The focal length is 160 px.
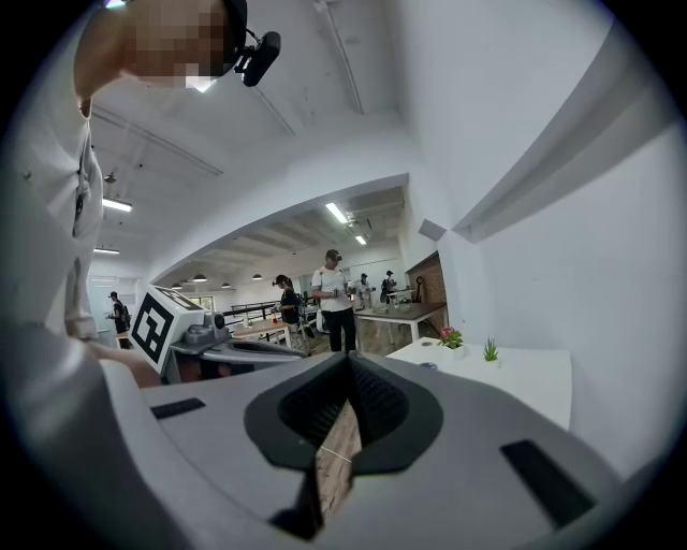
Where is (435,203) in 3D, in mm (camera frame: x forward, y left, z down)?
(1194, -740, -581)

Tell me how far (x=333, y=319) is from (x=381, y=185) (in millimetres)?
1780

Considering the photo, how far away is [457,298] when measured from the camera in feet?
3.79

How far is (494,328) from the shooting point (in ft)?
2.91

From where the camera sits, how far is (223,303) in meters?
4.98

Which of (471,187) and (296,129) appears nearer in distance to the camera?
(471,187)

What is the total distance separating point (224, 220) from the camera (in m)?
2.03

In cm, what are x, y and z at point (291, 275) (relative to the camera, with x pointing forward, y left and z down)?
(501.5, 174.9, 7.1)

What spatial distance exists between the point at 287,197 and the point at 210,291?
558.8cm

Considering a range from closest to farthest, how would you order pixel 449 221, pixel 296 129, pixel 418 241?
pixel 449 221 → pixel 296 129 → pixel 418 241

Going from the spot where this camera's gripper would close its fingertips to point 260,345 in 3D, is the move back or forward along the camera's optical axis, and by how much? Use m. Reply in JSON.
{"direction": "forward", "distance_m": 0.082}

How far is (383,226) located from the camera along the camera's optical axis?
15.924 feet

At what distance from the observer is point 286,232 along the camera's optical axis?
425.0 cm

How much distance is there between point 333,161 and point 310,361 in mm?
1970

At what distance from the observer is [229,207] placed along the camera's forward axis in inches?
79.83

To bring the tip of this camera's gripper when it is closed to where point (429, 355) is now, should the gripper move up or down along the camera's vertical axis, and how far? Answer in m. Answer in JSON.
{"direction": "down", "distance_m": 0.361}

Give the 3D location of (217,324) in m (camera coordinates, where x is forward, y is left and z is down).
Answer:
(0.166, 0.161, 0.064)

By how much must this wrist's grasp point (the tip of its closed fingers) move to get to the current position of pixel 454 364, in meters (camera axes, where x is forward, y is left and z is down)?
(0.461, -0.472, 0.340)

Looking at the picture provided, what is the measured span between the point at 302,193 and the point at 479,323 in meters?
2.08

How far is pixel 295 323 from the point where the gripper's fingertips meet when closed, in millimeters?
2799

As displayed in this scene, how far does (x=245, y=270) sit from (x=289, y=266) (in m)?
1.69

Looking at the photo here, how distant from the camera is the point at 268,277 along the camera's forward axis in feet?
16.44

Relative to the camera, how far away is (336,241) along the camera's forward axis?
5.04 metres

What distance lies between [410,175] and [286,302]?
252.3cm

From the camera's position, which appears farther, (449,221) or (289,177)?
(289,177)

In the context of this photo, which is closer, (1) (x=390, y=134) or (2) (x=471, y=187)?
(2) (x=471, y=187)

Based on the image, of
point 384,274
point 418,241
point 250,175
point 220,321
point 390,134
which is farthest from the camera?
point 384,274
